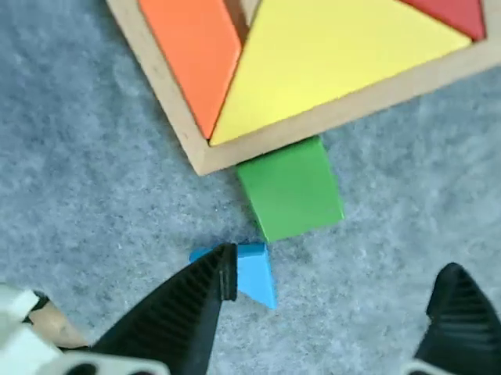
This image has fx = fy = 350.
**Question:** check: width of the green square at (290, 183) < 2 centimeters? Answer in JSON.
**Answer:** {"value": false}

**Question:** Which is farther away in this picture, the yellow triangle at (311, 52) or the light blue triangle at (254, 281)? Answer in JSON.
**Answer:** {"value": "light blue triangle"}

